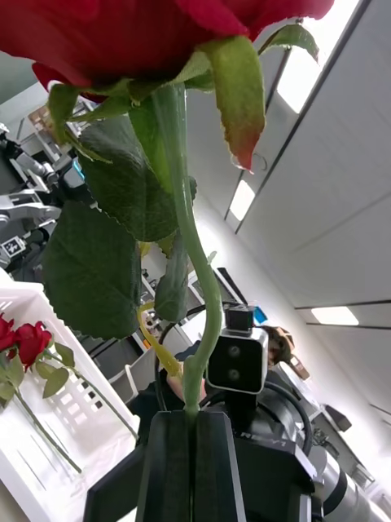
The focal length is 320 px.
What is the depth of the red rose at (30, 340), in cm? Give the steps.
Physical size ~ 6.0 cm
Edge pixels: (19, 327), (39, 352)
Size in pixels = sqrt((39 - 19)**2 + (352 - 327)**2) = 32 px
Distance from the camera = focal length * physical size / size in pixels = 320 * 6.0 / 32 = 60.0 cm
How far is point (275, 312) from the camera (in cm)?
595.9
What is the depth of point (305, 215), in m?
3.845
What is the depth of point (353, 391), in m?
5.714
